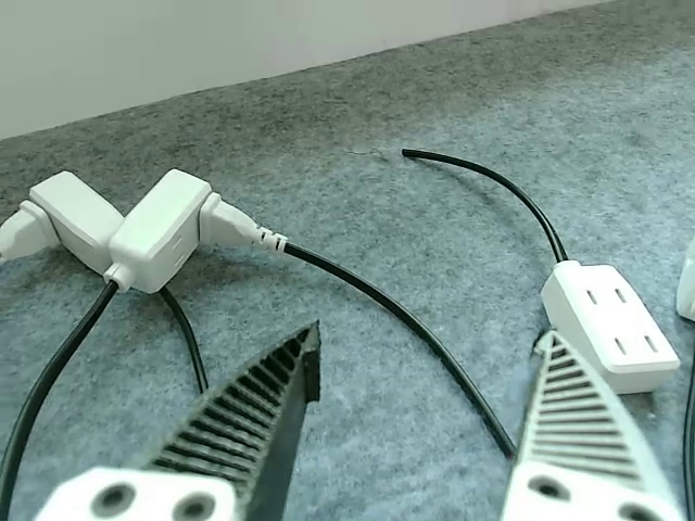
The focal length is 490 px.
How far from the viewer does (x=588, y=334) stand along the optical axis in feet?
0.584

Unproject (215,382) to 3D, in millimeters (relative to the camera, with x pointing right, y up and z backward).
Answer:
(-50, -46, -186)

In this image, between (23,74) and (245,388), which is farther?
(23,74)

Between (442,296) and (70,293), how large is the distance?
0.165 meters

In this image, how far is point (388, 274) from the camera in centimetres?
22.5

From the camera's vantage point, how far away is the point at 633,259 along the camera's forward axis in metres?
0.231

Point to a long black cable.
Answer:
(402,315)

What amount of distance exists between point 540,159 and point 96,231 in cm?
23.9

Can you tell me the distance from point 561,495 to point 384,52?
381mm

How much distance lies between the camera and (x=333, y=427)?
0.174 metres

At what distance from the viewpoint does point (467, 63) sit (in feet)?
1.251

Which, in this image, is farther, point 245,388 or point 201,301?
point 201,301

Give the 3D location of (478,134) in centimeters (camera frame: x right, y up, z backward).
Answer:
(8.2, 8.0, -31.0)

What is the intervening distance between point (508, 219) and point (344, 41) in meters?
0.215

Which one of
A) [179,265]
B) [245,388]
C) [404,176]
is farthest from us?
[404,176]

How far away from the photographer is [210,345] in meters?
0.198

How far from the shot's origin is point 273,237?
0.214 metres

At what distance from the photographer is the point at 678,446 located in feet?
0.551
